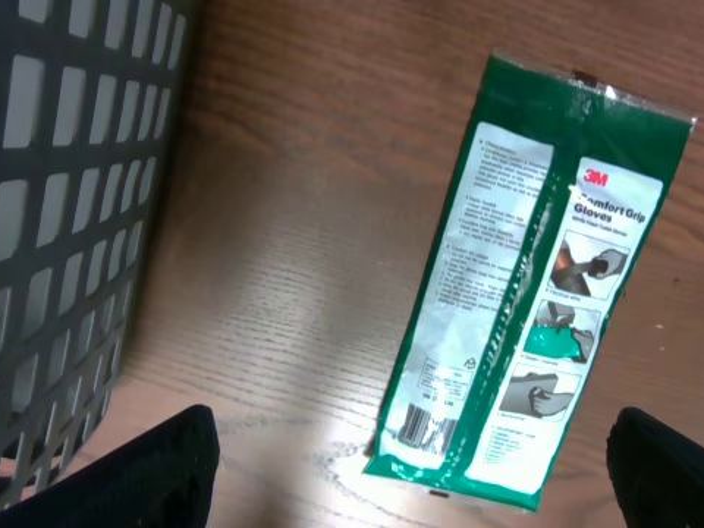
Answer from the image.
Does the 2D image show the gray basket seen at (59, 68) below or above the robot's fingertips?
above
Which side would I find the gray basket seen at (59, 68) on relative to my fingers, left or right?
left
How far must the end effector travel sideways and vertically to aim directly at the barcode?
right: 0.011 meters; down: 0.187 meters
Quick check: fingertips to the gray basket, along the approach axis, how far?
~0.088 meters
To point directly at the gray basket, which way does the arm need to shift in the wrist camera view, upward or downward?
up
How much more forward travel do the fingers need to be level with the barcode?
~0.182 meters
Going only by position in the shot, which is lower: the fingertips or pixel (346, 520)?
pixel (346, 520)
